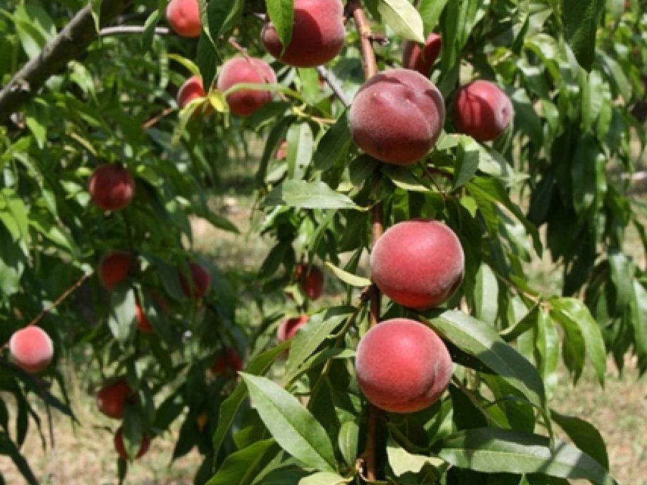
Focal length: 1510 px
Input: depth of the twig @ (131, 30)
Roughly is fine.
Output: 166cm
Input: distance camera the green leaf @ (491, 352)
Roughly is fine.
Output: 106cm
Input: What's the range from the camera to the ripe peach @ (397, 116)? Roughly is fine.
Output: 109cm
